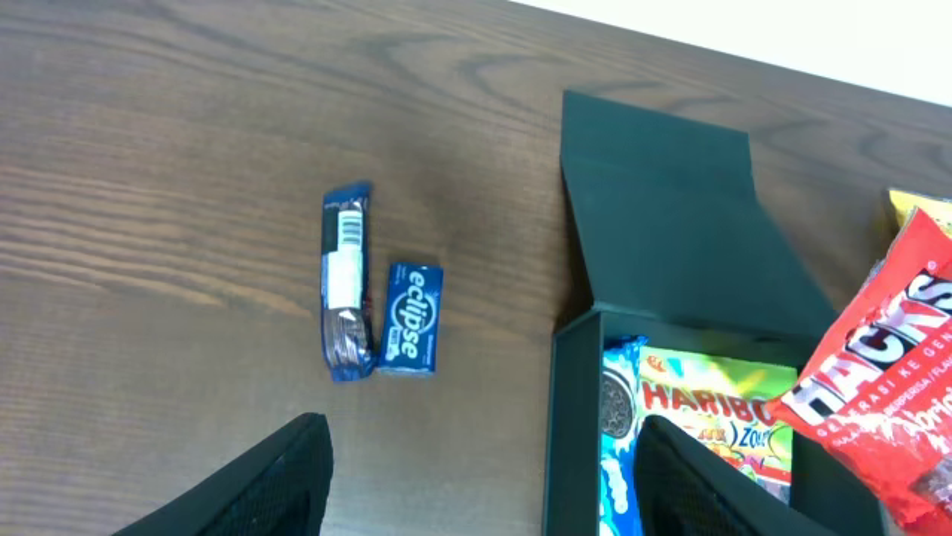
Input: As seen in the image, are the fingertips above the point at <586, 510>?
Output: yes
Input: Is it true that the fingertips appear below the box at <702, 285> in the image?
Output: yes
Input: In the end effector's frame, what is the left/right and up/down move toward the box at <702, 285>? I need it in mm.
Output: right: 158mm / down: 88mm
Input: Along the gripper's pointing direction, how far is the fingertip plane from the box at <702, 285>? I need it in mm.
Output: 229mm
